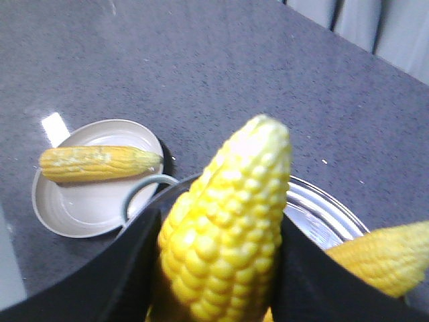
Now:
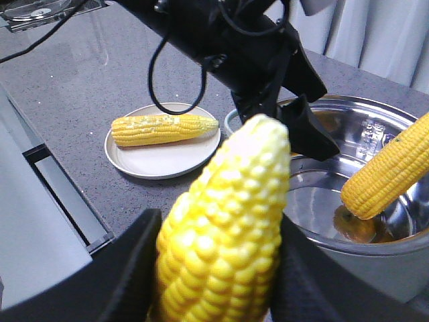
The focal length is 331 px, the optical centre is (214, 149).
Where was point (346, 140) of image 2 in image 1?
hidden
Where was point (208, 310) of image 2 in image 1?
moved
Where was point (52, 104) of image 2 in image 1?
[5, 112]
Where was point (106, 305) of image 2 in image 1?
on the gripper
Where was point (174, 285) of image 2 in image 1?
moved
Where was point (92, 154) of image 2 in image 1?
[26, 189]
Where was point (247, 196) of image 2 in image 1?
moved
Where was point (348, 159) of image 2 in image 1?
hidden
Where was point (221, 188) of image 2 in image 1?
moved
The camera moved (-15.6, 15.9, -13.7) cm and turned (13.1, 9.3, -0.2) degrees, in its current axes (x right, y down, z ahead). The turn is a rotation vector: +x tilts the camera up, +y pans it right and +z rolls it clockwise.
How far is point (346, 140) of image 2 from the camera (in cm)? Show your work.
In image 1: hidden, so can't triangulate
Estimated depth ≈ 44.1 cm
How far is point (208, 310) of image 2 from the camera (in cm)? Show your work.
In image 1: it moved, so can't triangulate
Estimated depth ≈ 8.3 cm
